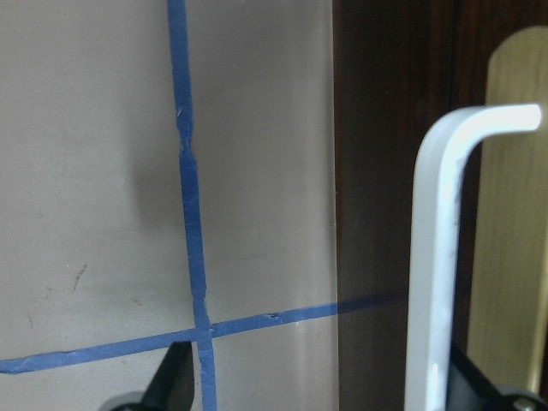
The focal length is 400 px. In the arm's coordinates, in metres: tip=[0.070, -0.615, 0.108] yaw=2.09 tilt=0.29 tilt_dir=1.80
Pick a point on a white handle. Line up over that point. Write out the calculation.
White handle: at (431, 257)
Spot straight below the gripper: (248, 261)
Offset right in the image ≈ 0.030 m
Offset up in the image ≈ 0.047 m
Image right, in the arm's axes = (cos(yaw), sin(yaw)) = (cos(2.09), sin(2.09)) = (-0.496, 0.868)
Image up, in the arm's axes = (-sin(yaw), cos(yaw)) = (-0.868, -0.496)
Move = offset right × image right + offset up × image up = 0.030 × (-0.496, 0.868) + 0.047 × (-0.868, -0.496) = (-0.056, 0.003) m
Goal = tip + move = (0.070, -0.615) + (-0.056, 0.003) = (0.014, -0.612) m
Distance to move = √((-0.056)² + 0.003²) = 0.056 m
Lined up before moving (within 0.02 m)? 0.056 ≥ 0.02, so no
